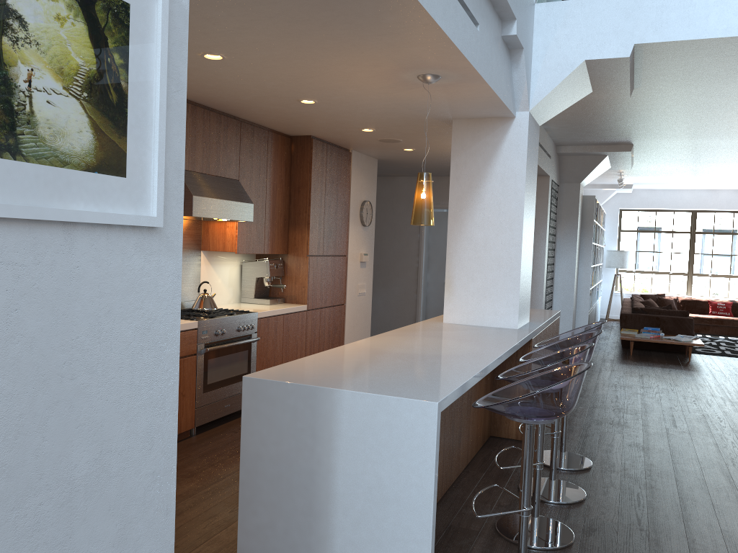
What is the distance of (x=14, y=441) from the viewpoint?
102 cm

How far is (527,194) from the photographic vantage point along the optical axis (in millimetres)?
5064

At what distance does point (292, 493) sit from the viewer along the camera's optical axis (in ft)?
9.04

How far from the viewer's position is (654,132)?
7802 mm

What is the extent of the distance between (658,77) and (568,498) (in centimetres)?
366

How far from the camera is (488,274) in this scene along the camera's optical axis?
505cm

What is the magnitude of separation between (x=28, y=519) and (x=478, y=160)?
4446 millimetres

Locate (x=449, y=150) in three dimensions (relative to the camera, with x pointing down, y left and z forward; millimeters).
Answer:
(-1332, -851, 6771)

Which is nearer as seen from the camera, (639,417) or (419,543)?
(419,543)

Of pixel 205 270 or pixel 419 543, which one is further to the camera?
pixel 205 270

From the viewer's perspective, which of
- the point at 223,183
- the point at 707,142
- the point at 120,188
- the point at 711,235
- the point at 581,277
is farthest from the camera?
the point at 711,235

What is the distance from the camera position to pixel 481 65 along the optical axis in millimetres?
3790

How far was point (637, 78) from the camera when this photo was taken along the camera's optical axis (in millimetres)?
5474

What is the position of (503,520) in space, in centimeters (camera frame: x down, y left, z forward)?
(131, -72, 343)

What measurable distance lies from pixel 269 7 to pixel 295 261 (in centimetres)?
358

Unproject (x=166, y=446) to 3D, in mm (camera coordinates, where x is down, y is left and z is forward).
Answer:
(363, 432, 1361)

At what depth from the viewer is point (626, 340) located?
1016 centimetres

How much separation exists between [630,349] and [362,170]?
18.1 feet

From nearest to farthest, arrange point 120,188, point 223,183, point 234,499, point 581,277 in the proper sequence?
point 120,188, point 234,499, point 223,183, point 581,277

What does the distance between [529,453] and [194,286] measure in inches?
144

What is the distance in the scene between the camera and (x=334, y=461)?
8.78 feet

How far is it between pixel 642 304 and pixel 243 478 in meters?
10.2

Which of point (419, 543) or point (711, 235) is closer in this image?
point (419, 543)
